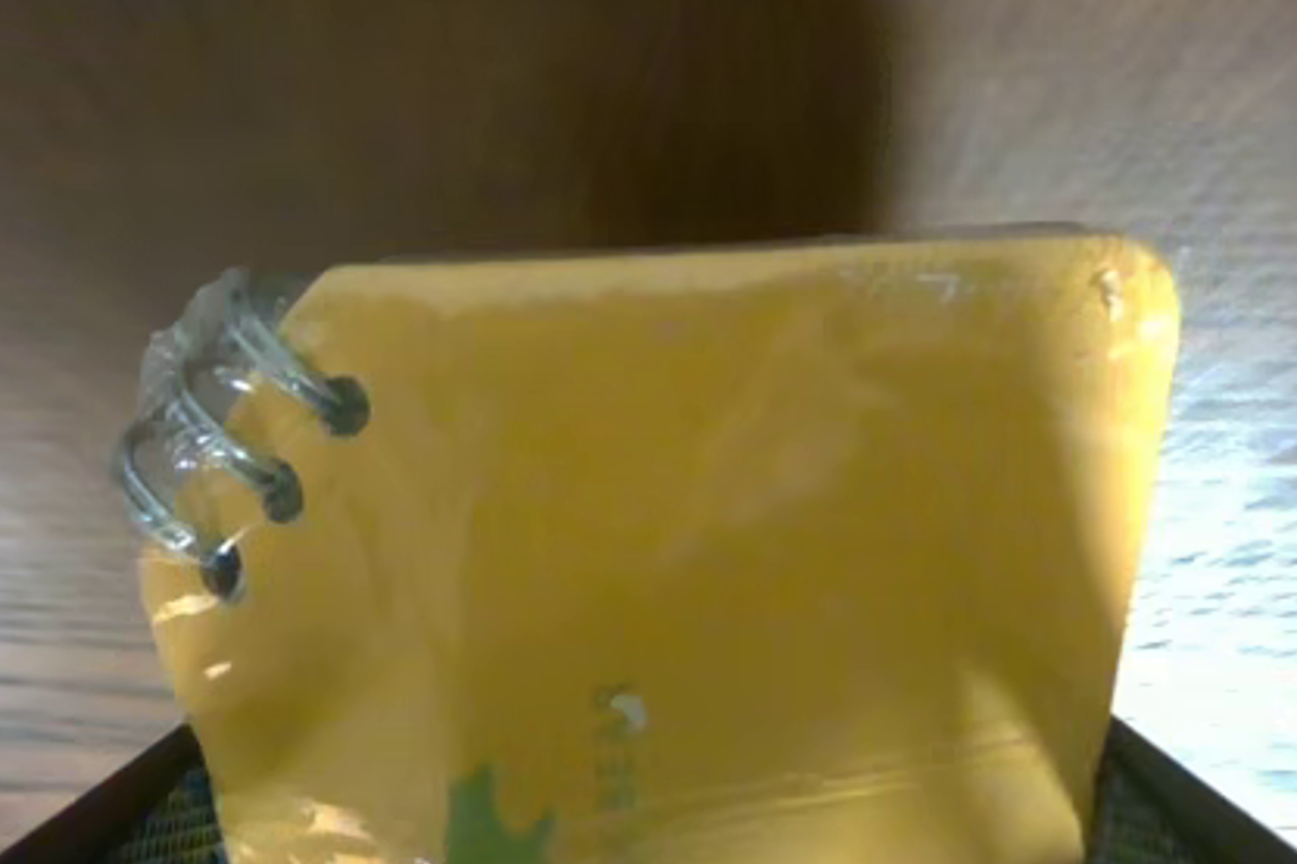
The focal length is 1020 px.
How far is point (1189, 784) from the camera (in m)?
0.07
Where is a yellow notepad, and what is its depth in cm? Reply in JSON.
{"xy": [643, 678], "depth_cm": 7.3}
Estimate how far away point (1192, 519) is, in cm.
11.9
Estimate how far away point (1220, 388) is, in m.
0.11
